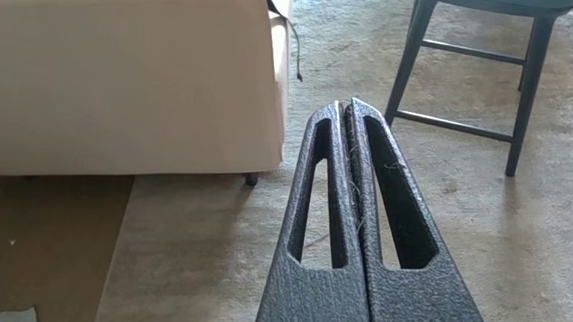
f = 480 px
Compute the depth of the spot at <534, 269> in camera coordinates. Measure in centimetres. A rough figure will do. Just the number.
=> 116
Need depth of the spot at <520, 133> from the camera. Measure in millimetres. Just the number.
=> 1226
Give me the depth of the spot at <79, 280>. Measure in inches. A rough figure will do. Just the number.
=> 48
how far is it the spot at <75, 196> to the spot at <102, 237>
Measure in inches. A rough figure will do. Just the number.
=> 7
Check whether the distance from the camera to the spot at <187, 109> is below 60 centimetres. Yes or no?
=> No.
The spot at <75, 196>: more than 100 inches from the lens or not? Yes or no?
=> No.
